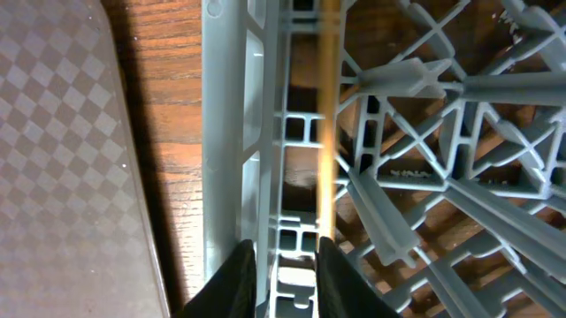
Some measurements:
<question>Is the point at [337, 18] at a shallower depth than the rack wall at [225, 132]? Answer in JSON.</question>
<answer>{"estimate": false}</answer>
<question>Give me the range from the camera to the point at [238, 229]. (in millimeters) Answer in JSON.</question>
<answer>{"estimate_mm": 87}</answer>
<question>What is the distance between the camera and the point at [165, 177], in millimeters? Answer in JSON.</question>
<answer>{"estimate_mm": 190}</answer>
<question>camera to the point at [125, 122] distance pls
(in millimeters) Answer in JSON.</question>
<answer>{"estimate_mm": 181}</answer>
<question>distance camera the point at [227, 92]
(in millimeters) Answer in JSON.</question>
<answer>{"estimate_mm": 75}</answer>
